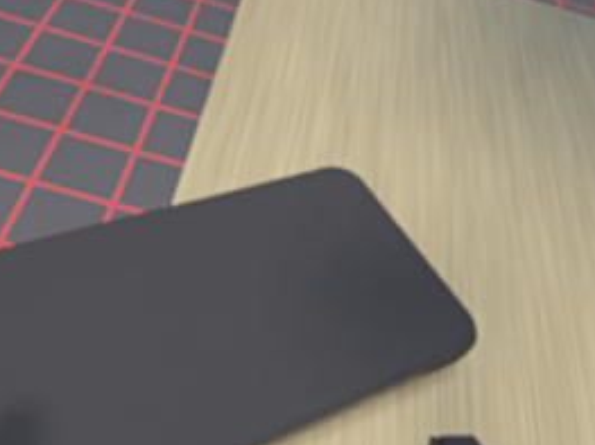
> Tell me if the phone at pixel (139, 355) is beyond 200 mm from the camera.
nope
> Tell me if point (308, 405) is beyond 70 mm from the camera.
yep
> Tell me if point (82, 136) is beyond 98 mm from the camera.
yep
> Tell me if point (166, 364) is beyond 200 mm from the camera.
nope
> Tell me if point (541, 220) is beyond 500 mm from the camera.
nope
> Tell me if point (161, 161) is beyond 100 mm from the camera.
yep
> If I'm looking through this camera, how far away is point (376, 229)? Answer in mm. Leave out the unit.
206
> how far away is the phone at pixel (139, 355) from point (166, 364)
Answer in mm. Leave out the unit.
7
